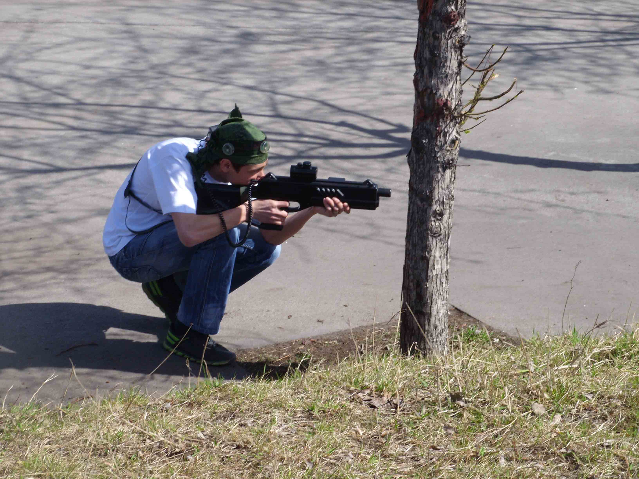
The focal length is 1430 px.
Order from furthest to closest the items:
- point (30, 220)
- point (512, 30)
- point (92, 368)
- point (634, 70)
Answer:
point (512, 30)
point (634, 70)
point (30, 220)
point (92, 368)

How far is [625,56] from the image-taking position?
69.7 ft

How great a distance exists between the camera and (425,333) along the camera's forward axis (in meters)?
7.20

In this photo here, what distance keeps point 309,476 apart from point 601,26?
20.9m

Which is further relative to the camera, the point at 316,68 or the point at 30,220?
the point at 316,68

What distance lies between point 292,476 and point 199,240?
69.7 inches

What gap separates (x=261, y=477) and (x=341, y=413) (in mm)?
963

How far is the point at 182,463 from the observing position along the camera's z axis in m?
5.68

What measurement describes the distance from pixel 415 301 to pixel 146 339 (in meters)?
1.70

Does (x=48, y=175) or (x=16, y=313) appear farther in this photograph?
(x=48, y=175)

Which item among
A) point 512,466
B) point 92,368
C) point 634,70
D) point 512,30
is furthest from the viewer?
point 512,30

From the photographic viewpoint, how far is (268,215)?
23.4ft

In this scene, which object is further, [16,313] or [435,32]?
[16,313]

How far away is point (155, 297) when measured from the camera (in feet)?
26.1

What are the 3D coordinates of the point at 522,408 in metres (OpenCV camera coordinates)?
(0.92, 0.77, 6.48)

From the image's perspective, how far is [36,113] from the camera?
15.4m

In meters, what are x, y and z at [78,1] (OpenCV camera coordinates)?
(-4.47, -4.40, 26.44)

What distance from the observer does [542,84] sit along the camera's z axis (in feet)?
60.8

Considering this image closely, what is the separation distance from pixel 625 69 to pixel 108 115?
26.0 ft

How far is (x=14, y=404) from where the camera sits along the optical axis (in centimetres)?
650

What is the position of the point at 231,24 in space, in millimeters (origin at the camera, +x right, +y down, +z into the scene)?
(-1484, -3637, 24203)

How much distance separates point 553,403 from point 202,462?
1.77 meters

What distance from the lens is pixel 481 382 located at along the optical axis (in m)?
6.71
